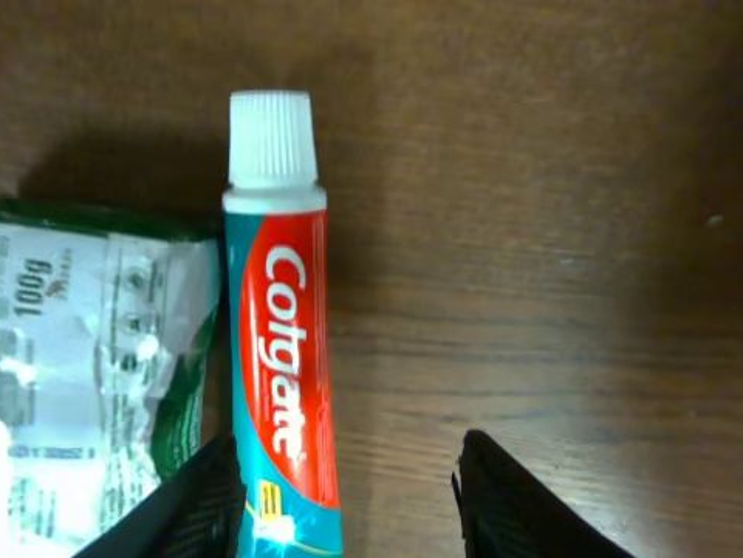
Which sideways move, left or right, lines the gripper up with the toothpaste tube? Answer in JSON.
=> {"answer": "left"}
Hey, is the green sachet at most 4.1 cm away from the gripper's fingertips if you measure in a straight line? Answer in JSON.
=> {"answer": false}
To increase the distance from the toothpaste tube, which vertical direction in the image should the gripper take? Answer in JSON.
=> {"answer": "down"}
